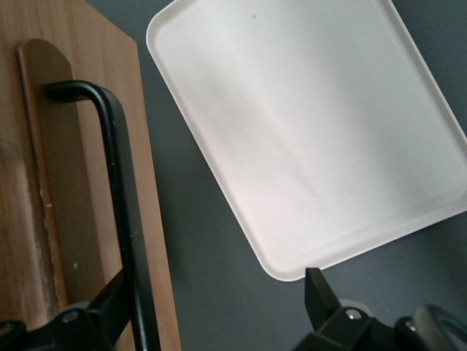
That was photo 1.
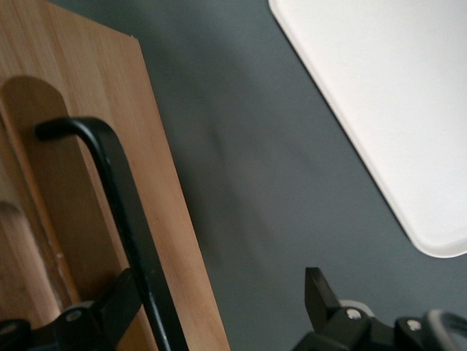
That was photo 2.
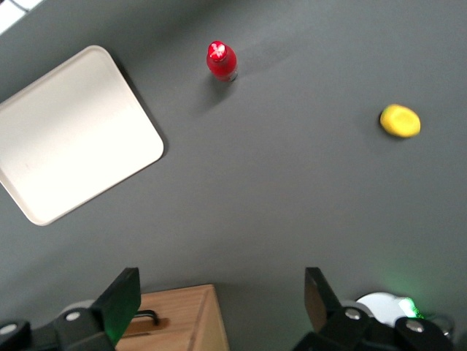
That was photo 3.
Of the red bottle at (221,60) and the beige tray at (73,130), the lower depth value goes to the red bottle.
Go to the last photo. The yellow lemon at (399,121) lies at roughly 571 mm from the camera.
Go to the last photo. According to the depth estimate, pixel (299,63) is 592 mm from the camera.
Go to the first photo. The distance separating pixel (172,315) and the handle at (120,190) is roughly 131 mm.
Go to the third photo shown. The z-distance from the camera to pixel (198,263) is 691 mm.
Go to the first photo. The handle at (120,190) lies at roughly 125 mm from the camera.
